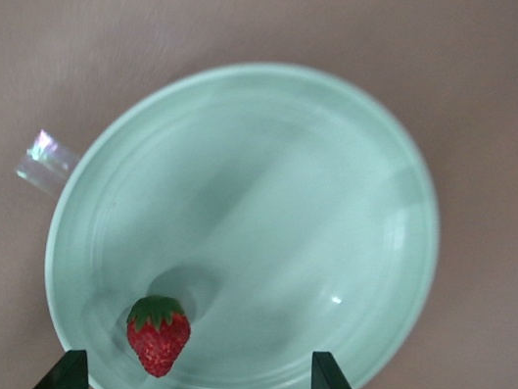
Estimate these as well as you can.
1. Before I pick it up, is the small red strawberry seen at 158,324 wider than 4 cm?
no
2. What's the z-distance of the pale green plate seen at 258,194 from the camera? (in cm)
About 20 cm.
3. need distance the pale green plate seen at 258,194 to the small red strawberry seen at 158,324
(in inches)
My estimate is 3 in.
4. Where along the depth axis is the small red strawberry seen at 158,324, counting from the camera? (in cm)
Looks like 18 cm.
